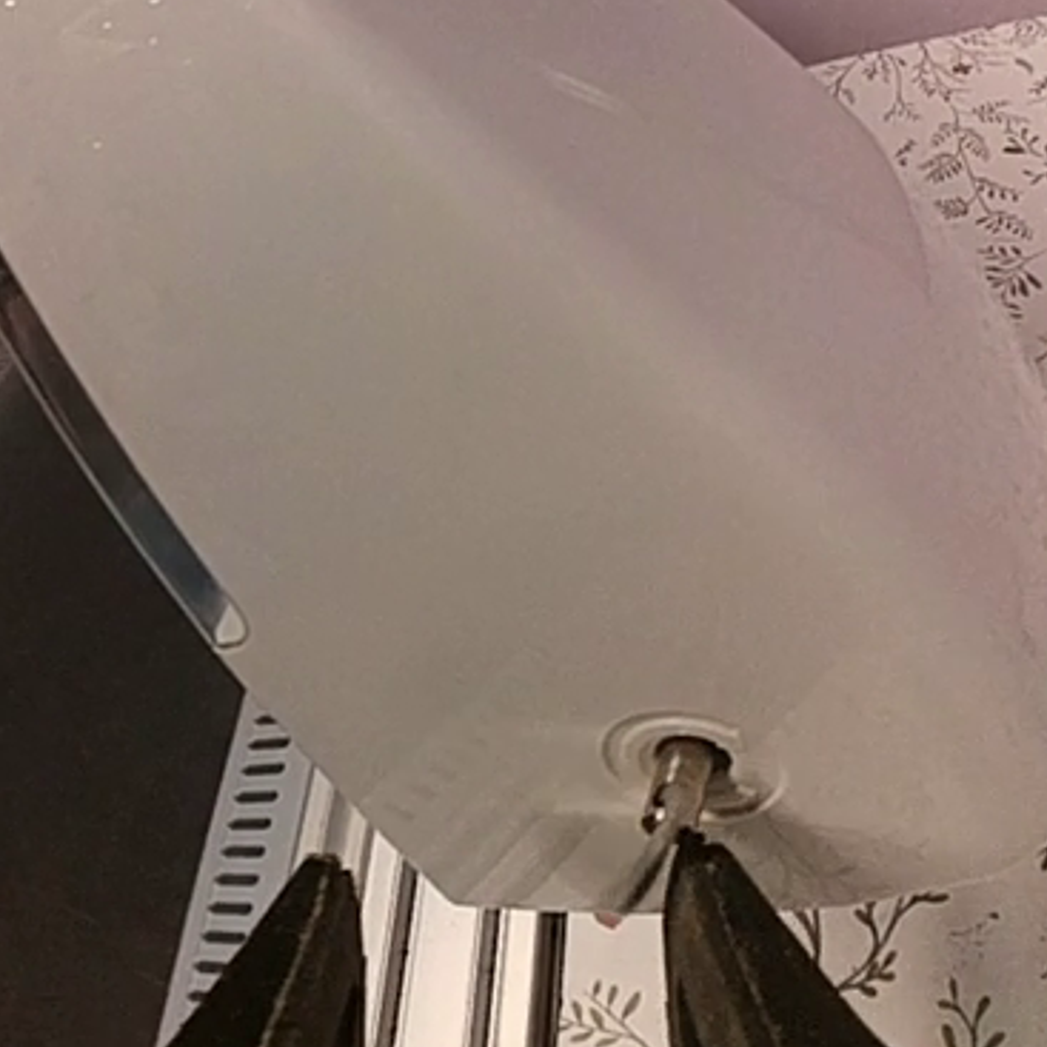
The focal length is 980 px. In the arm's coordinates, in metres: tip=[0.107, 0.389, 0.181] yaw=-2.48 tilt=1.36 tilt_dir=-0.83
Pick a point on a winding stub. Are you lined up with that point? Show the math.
Winding stub: at (677, 777)
Where the gripper would land if it went straight down: below the picture
Gap right in the picture ≈ 0.019 m
Gap up in the picture ≈ 0.011 m
Picture right, in the arm's axes = (cos(yaw), sin(yaw)) = (cos(-2.48), sin(-2.48)) = (-0.789, -0.614)
Picture up, in the arm's axes = (-sin(yaw), cos(yaw)) = (0.614, -0.789)
Move = gap right * picture right + gap up * picture up = 0.019 * (-0.789, -0.614) + 0.011 * (0.614, -0.789) = (-0.008, -0.020) m
Target = tip + move = (0.107, 0.389) + (-0.008, -0.020) = (0.099, 0.369) m
Distance to move = sqrt((-0.008)^2 + (-0.020)^2) = 0.022 m
Lined up (within 0.02 m)? 0.022 >= 0.02, so no
